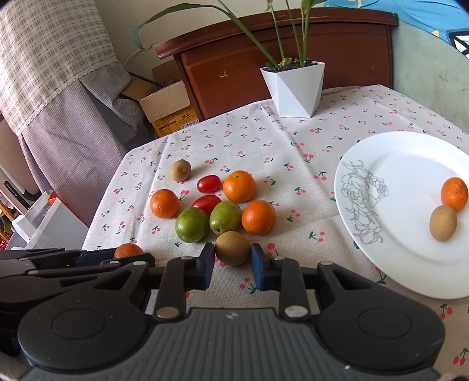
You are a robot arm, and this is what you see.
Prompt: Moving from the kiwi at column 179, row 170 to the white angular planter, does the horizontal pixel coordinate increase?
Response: yes

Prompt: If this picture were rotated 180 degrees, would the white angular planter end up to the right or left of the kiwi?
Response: left

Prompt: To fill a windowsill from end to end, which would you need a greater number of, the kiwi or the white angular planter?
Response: the kiwi

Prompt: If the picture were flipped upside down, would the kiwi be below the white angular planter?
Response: no

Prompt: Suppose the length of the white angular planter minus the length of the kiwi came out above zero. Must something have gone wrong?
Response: no

